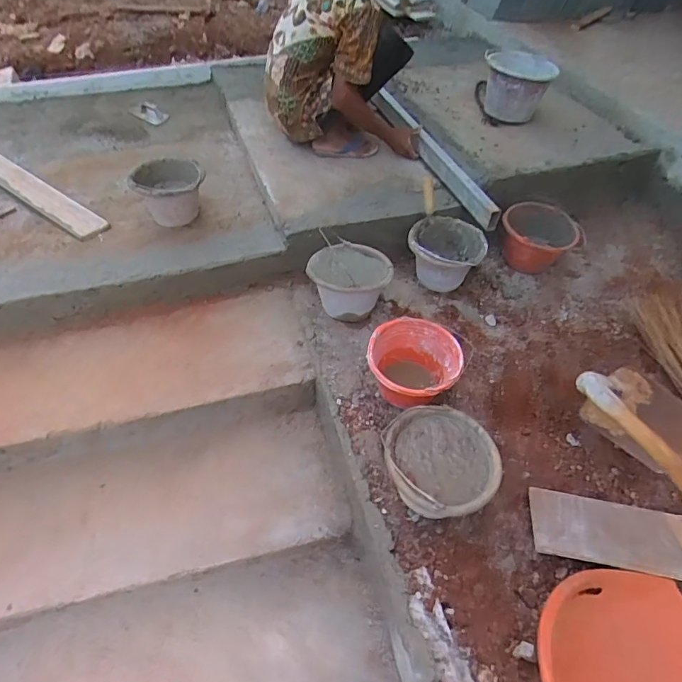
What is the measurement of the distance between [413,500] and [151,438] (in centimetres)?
80.4

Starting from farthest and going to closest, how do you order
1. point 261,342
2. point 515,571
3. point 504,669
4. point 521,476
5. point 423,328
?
point 261,342 > point 423,328 > point 521,476 > point 515,571 > point 504,669

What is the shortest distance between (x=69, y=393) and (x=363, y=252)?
983 millimetres

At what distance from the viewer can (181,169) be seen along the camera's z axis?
70.61 inches

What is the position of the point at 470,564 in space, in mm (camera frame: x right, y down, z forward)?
(293, 505, 1079)

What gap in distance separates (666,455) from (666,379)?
0.591 metres

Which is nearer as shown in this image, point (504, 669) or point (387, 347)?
point (504, 669)

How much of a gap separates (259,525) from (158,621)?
334mm

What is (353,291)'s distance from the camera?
1399 mm

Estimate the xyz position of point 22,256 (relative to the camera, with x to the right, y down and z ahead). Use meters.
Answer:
(-1.088, -0.291, 1.597)

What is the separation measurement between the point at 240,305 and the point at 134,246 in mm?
439

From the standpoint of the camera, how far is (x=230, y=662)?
1.140m

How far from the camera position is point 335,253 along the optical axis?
4.820 ft

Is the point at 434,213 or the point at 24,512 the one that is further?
the point at 434,213

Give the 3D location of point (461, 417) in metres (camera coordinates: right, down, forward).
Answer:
(0.287, 0.181, 1.130)

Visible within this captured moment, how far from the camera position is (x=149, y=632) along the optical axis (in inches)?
46.11

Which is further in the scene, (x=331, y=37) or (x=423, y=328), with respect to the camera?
(x=331, y=37)

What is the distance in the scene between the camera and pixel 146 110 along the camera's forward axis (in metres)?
2.504

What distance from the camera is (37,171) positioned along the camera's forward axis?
6.469ft

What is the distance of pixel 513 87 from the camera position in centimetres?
167.0

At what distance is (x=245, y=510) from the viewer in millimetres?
1243

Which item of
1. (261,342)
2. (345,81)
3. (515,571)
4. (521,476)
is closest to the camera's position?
(515,571)

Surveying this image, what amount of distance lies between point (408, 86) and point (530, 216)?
1075 mm
